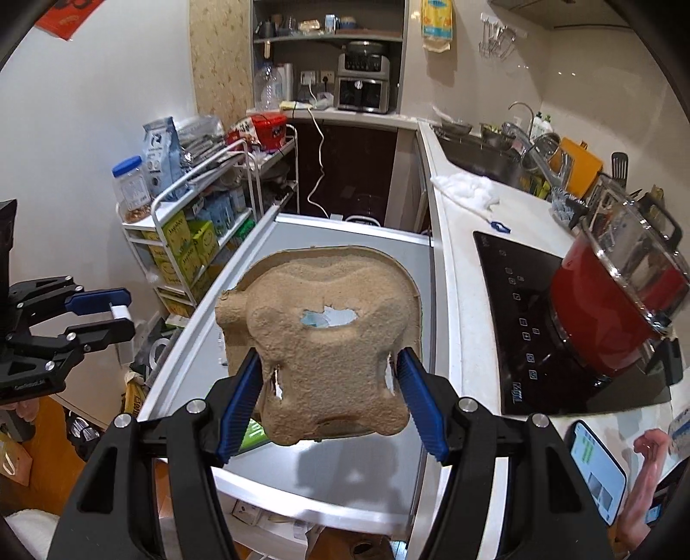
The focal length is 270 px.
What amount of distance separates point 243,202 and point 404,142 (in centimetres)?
84.2

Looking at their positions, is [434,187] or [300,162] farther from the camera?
[300,162]

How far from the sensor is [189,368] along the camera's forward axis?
0.343 m

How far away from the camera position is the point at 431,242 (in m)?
0.528

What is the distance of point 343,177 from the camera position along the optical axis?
140.8cm

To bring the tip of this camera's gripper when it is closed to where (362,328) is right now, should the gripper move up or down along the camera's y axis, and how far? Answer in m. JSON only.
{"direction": "up", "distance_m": 0.023}

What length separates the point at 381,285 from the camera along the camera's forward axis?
0.354ft

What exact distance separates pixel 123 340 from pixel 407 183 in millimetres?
1444

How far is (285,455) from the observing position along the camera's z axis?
0.272m

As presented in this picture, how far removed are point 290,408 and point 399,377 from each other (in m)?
0.046

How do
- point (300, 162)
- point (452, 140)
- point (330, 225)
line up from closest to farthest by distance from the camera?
point (330, 225) → point (452, 140) → point (300, 162)

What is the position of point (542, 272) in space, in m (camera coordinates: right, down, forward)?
(0.326, -0.029, 0.317)

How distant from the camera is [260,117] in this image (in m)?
0.995

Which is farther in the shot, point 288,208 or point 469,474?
point 288,208

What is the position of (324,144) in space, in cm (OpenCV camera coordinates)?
(-4.0, -77.9, 126.6)

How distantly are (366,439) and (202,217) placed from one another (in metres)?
0.822

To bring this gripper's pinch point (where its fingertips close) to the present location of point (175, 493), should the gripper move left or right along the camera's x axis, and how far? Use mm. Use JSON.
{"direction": "left", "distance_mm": 37}

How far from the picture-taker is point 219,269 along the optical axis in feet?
3.172

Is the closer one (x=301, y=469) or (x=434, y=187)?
(x=301, y=469)

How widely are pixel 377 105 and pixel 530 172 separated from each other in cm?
74.7

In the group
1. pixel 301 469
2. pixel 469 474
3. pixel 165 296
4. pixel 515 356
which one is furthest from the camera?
pixel 165 296

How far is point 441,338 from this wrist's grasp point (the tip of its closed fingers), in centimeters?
18.8

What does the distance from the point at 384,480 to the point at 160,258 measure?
2.510 feet

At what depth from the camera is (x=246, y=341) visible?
123 millimetres

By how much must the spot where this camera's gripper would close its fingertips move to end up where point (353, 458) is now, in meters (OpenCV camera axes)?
(0.024, 0.162, 0.142)

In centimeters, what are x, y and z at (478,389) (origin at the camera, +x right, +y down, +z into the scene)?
(13.7, 9.2, 21.0)

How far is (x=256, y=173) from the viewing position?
0.935 metres
